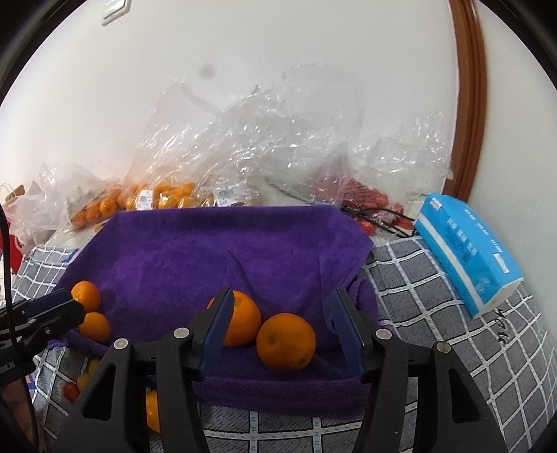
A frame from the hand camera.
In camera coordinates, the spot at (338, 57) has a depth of 0.274 metres.
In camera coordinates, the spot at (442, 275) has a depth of 0.184 metres.
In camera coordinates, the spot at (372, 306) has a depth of 0.143 metres.
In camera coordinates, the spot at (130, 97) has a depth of 0.289 metres.
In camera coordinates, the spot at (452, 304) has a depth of 0.156 metres.
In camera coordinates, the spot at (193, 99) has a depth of 0.245 metres.
